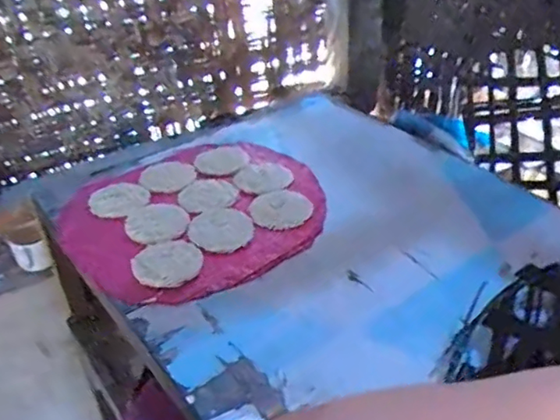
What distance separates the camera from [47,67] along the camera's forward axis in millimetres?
1041

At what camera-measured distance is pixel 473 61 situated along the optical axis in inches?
42.32

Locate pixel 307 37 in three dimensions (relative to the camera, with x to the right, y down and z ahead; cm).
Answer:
(5.9, -36.7, 124.7)

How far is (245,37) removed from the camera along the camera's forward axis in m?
1.18

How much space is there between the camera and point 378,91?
1.32 m

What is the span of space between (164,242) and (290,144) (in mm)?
301

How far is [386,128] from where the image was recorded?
3.300 feet

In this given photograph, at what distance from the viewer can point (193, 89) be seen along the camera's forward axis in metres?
1.18

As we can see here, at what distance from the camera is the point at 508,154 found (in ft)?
3.31

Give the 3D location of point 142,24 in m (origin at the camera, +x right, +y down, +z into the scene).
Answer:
(-0.250, -0.336, 1.066)

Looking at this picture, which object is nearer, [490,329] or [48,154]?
[490,329]

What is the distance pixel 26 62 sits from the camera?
1.02 m

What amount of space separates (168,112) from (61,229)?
0.41 m

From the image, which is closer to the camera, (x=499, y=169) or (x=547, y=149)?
(x=547, y=149)

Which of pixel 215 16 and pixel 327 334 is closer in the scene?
pixel 327 334

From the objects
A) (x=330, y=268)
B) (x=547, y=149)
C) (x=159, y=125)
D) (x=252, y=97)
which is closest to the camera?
(x=330, y=268)

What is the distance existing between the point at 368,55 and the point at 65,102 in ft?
2.12

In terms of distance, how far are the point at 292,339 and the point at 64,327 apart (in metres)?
0.62

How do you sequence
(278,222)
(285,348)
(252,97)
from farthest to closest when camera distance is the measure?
(252,97) → (278,222) → (285,348)

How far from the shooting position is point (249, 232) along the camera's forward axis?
0.74 metres

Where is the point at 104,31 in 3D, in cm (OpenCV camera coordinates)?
(-31.3, -31.9, 105.2)

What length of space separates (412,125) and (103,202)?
0.76 m

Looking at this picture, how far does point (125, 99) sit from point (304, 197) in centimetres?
50.6
